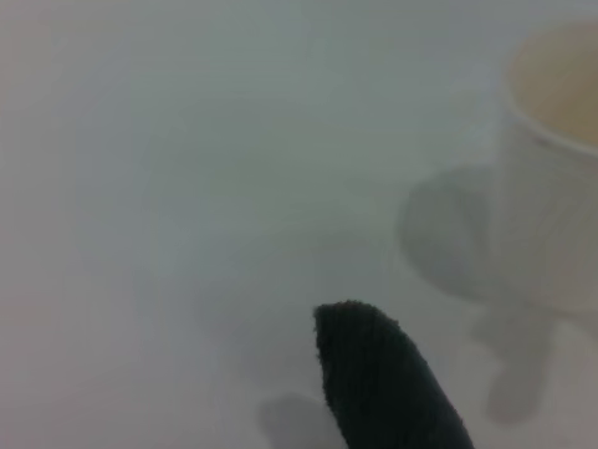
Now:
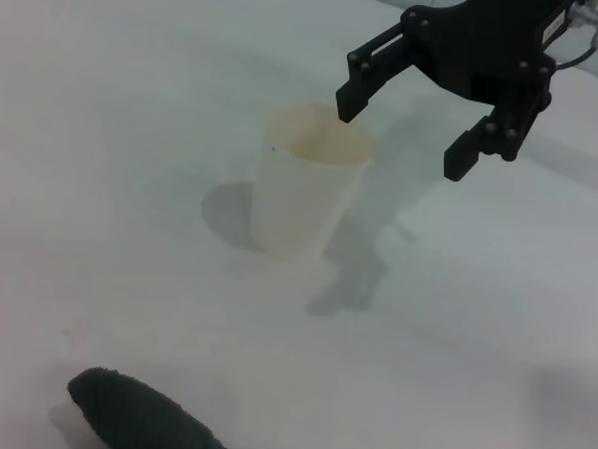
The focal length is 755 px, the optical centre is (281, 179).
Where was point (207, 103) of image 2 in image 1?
[357, 43]
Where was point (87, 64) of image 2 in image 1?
[170, 24]
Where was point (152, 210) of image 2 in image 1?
[321, 269]
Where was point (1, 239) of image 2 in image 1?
[90, 395]
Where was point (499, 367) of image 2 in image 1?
out of view
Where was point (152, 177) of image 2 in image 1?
[306, 202]
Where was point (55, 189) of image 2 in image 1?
[161, 267]
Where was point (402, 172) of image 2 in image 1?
out of view
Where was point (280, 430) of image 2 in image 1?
out of view
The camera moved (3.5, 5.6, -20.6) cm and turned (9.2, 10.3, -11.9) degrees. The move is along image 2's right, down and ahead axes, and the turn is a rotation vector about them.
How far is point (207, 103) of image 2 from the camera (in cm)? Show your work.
Same point in image 1: (357, 43)
Lens distortion: small
Without the rotation = (357, 43) rotated by (-9.2, -10.3, 11.9) degrees = (235, 170)
Disparity in y = 170 − 103 = 67 px
Pixels from centre = 170 − 179 = -9 px
Depth = (focal length × move down − pixels from centre × move ahead) ÷ disparity = (755 × 5.6 − (-9) × (-20.6)) ÷ 67 = (4228 − 185.4) ÷ 67 = 4042.6 ÷ 67 = 60.3 cm
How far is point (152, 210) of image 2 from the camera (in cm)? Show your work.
Same point in image 1: (321, 269)
Lens distortion: small
Without the rotation = (321, 269) rotated by (-9.2, -10.3, 11.9) degrees = (151, 389)
Disparity in y = 389 − 210 = 179 px
Pixels from centre = 389 − 179 = 210 px
Depth = (focal length × move down − pixels from centre × move ahead) ÷ disparity = (755 × 5.6 − 210 × (-20.6)) ÷ 179 = (4228 − (-4326)) ÷ 179 = 8554 ÷ 179 = 47.8 cm
